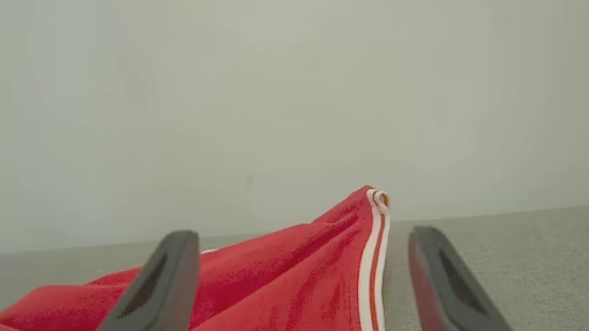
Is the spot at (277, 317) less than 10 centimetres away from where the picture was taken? No.
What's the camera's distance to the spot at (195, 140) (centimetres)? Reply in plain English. The camera sees the spot at (195, 140) at a depth of 64.3 centimetres.
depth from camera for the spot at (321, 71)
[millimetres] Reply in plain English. The estimated depth of the spot at (321, 71) from the camera is 603 millimetres.
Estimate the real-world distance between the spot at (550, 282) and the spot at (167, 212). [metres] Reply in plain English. The straight-line distance between the spot at (550, 282) and the spot at (167, 212) is 0.474 metres.
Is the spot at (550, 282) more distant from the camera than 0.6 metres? No.
